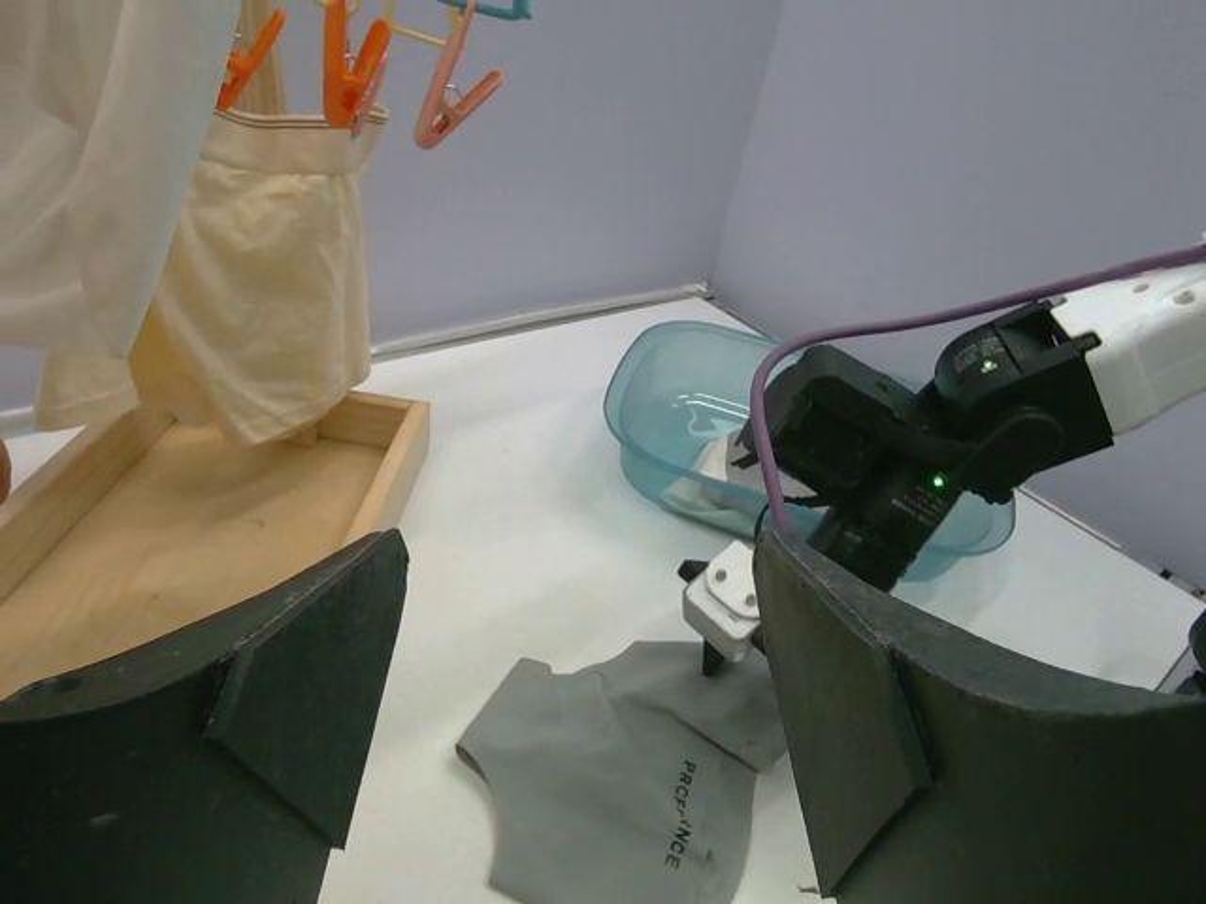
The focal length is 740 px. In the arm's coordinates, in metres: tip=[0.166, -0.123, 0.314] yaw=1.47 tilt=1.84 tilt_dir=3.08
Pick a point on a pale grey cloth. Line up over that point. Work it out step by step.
Pale grey cloth: pixel (622, 763)
Spot straight below the gripper: below the picture
Error right in the picture: about 0.063 m
Error up in the picture: about 0.147 m
Picture right, in the arm's axes = (cos(yaw), sin(yaw)) = (cos(1.47), sin(1.47)) = (0.101, 0.995)
Picture up, in the arm's axes = (-sin(yaw), cos(yaw)) = (-0.995, 0.101)
Move = error right * picture right + error up * picture up = 0.063 * (0.101, 0.995) + 0.147 * (-0.995, 0.101) = (-0.140, 0.078) m
Target = tip + move = (0.166, -0.123) + (-0.140, 0.078) = (0.026, -0.045) m
Length of the move = sqrt((-0.140)^2 + 0.078^2) = 0.160 m
Lined up to begin with (within 0.02 m)? 0.160 >= 0.02, so no
